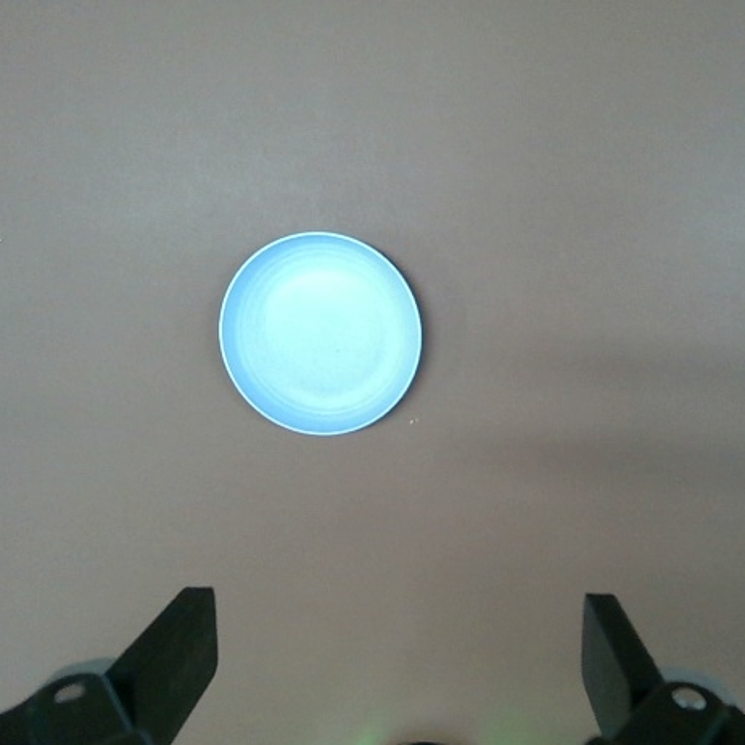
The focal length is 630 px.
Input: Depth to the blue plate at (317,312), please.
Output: 62.4 cm.
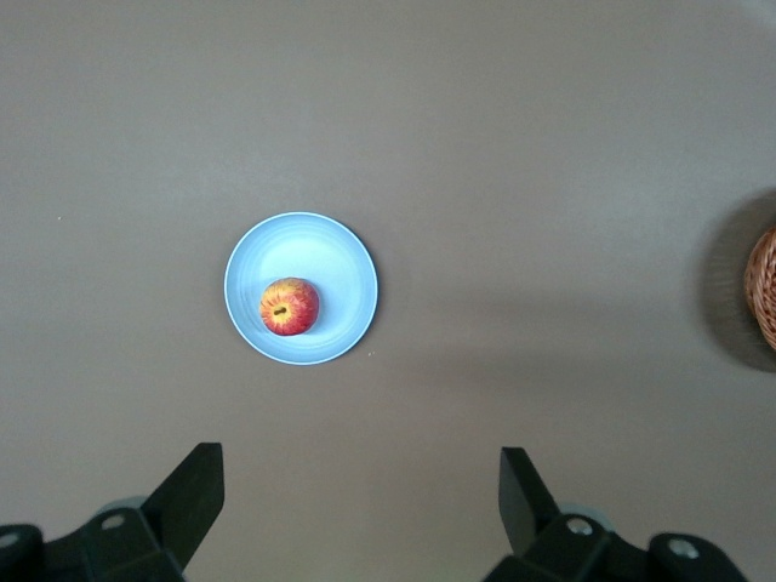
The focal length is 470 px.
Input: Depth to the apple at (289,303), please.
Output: 57.4 cm.
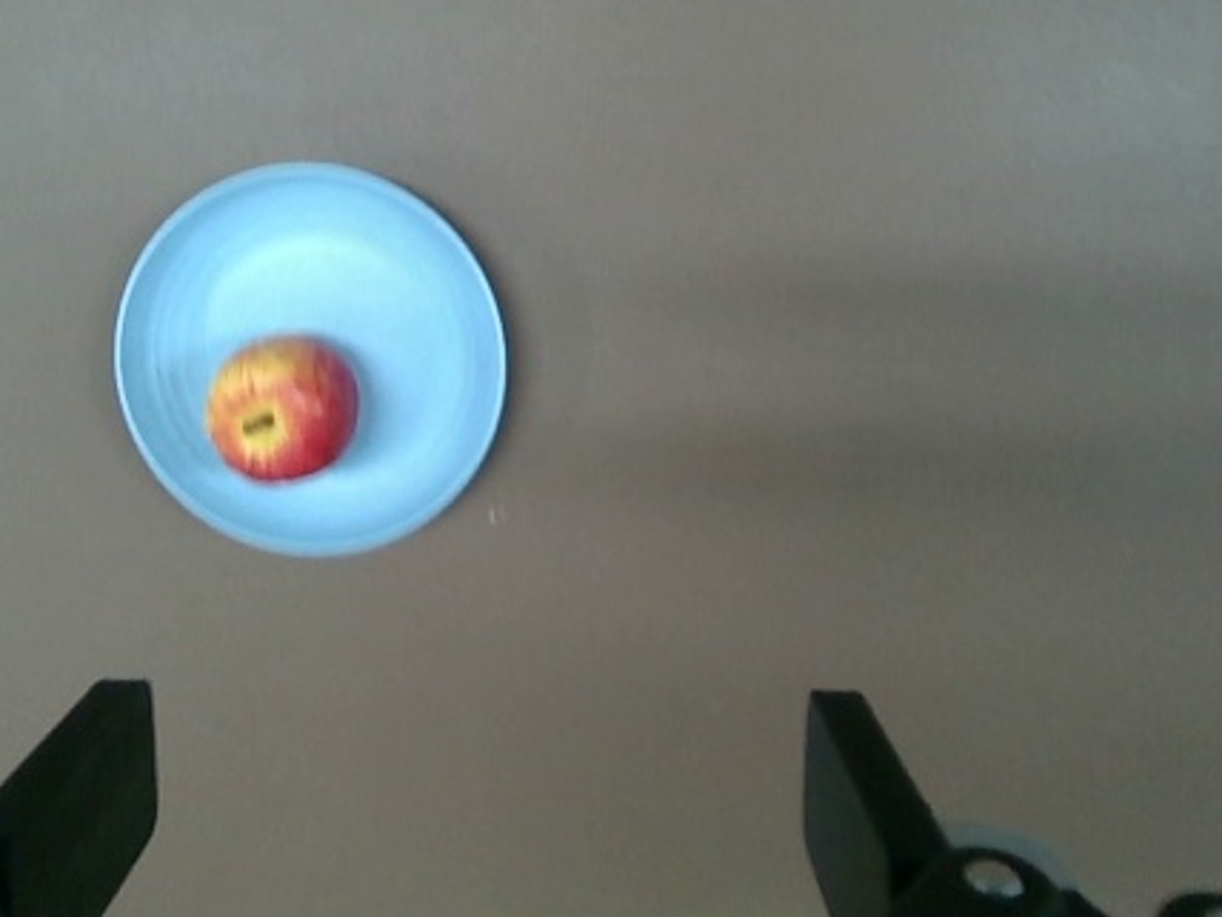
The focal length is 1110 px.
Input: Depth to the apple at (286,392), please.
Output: 52.7 cm.
